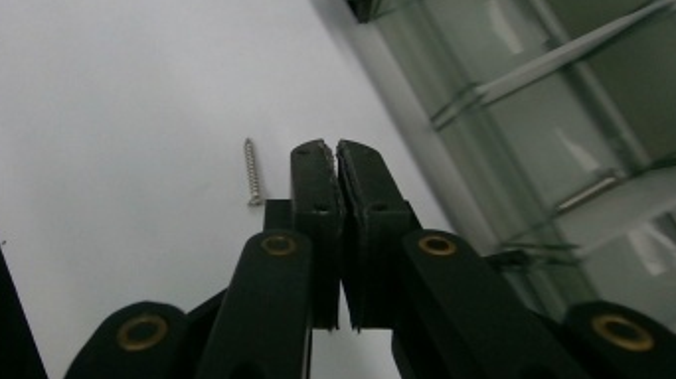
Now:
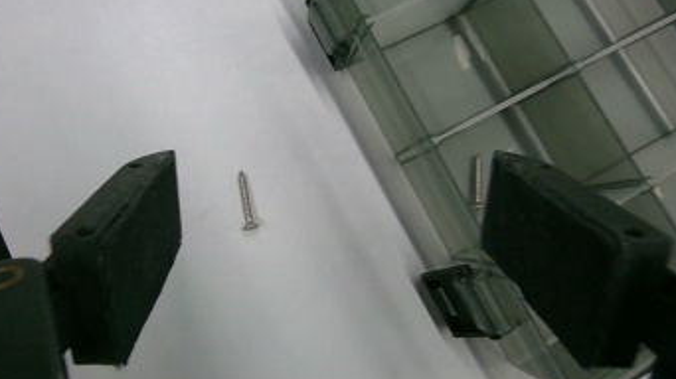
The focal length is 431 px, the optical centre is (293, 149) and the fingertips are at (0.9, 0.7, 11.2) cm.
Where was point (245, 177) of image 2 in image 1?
[253, 145]
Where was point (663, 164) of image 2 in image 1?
out of view
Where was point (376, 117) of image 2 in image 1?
[406, 75]
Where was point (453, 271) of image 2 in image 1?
[502, 258]
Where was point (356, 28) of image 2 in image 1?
out of view
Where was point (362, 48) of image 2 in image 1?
out of view
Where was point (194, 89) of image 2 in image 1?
[198, 48]
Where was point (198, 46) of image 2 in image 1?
[203, 0]
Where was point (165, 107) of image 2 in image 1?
[166, 69]
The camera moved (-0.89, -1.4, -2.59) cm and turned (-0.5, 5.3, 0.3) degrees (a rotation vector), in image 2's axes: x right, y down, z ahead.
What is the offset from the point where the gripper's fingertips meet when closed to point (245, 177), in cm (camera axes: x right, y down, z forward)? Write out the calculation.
Same point in image 1: (253, 145)
Lens distortion: small
Corrected for the turn = (253, 145) rotated by (0.5, -5.3, -0.3) degrees = (212, 141)
Parallax in y = 141 − 177 = -36 px
Pixels from centre = 141 − 149 = -8 px
Depth = (focal length × move down − pixels from centre × move ahead) ÷ parallax = (431 × (-1.4) − (-8) × (-2.59)) ÷ (-36) = (-603.4 − 20.72) ÷ (-36) = -624.12 ÷ (-36) = 17.3 cm
Right of the camera = (x − centre x) × depth ÷ focal length = (245 − 293) × 17.3 ÷ 431 = -1.9 cm
Down from the camera = (y − centre y) × depth ÷ focal length = (177 − 149) × 17.3 ÷ 431 = 1.1 cm
From the fingertips = (right, down, depth) − fingertips = (-1.9, 1.1, 17.3) − (0.9, 0.7, 11.2) = (-2.8, 0.4, 6.1) cm
Between the fingers? no
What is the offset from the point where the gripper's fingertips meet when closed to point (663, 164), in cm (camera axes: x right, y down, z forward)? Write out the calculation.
Same point in image 1: out of view, so can't triangulate
Depth ≈ 15.9 cm
Right of the camera ≈ 13.8 cm
Down from the camera ≈ 0.6 cm
From the fingertips = (right, down, depth) − fingertips = (13.8, 0.6, 15.9) − (0.9, 0.7, 11.2) = (12.9, -0.1, 4.7) cm
Between the fingers? no
